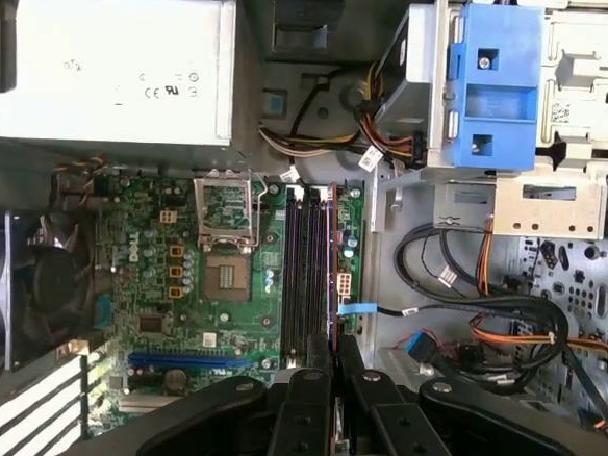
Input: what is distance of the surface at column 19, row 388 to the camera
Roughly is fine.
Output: 11 inches
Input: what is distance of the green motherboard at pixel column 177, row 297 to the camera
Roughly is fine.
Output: 14 inches
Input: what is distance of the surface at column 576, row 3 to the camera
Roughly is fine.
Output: 9 inches
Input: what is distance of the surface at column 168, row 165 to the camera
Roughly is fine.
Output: 14 inches
